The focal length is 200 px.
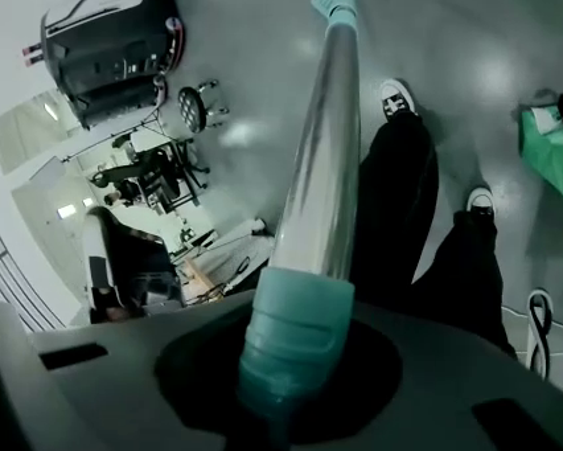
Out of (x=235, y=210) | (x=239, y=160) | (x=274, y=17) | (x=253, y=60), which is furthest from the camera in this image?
(x=235, y=210)

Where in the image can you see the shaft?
(325,138)

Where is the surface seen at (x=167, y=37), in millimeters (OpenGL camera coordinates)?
(-912, 1396, -998)

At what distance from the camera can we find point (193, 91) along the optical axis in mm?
1095

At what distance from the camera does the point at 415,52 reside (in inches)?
16.48

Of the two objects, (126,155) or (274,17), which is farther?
(126,155)

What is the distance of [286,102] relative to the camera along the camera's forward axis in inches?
35.62

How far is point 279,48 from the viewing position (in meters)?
0.717

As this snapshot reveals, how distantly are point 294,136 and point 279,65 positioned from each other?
383 millimetres

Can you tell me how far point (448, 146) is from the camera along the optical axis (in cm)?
54.0

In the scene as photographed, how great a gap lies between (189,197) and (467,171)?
3.329 metres

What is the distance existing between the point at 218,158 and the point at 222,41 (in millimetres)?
1045

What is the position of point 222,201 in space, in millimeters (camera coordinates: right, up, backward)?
(-718, 278, -2372)

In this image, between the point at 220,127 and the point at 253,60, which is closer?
the point at 253,60

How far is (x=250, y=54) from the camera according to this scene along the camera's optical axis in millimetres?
842

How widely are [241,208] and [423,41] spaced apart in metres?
1.959

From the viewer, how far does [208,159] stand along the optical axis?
78.08 inches

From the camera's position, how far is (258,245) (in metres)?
1.880
